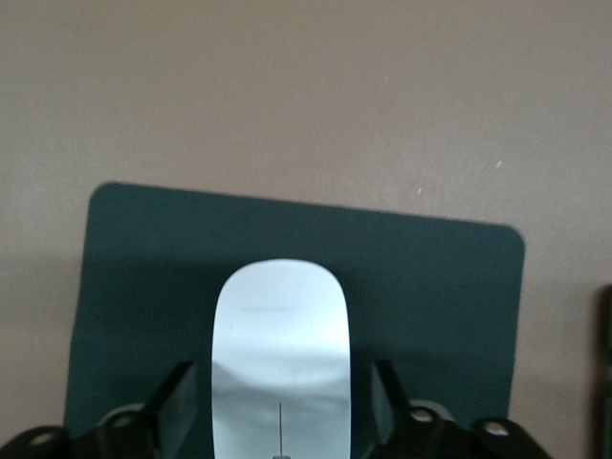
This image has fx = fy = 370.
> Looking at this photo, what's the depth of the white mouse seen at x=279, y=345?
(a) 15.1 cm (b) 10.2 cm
a
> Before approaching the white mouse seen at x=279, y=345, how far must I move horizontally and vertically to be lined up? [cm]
Left by 0.2 cm and up by 1.7 cm.
